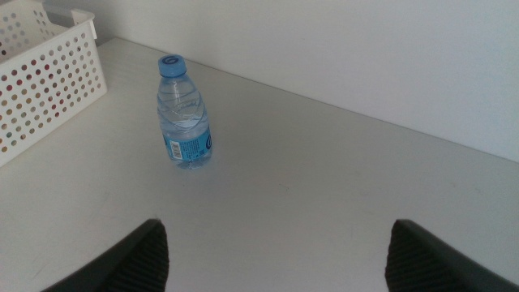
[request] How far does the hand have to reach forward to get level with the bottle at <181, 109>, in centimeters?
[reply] About 35.1 cm.
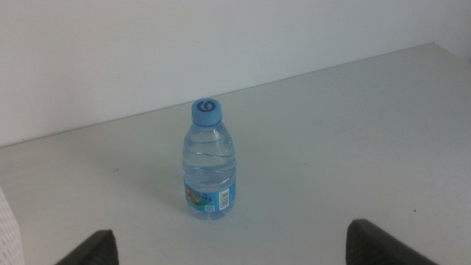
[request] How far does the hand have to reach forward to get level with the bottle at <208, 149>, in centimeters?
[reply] About 29.6 cm.
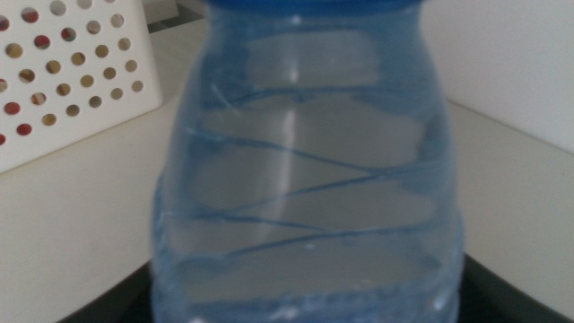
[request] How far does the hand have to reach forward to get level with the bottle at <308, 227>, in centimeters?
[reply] About 8.9 cm.
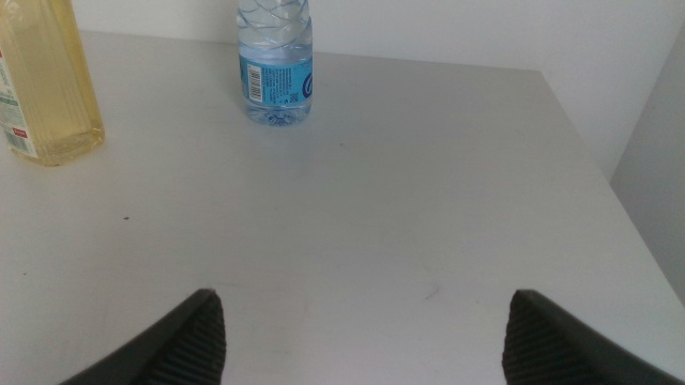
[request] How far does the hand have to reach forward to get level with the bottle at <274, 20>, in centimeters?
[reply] About 32.8 cm.
